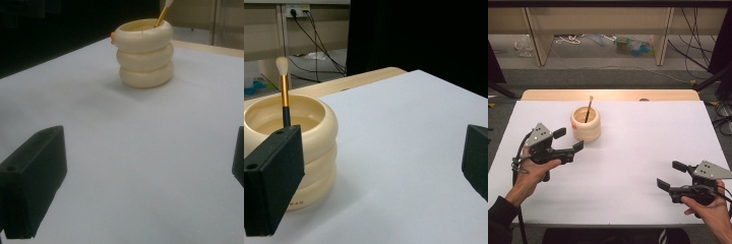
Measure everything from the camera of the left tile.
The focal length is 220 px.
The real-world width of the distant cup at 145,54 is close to 9.7 cm.
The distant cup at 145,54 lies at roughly 36.1 cm from the camera.
